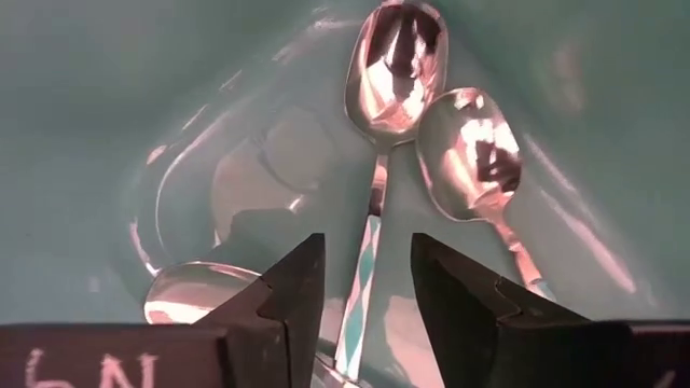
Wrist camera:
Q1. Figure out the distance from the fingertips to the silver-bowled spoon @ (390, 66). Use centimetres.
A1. about 6.6cm

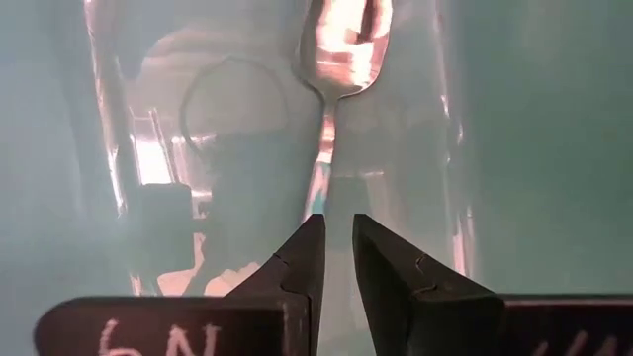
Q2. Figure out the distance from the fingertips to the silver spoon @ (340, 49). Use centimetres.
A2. about 7.9cm

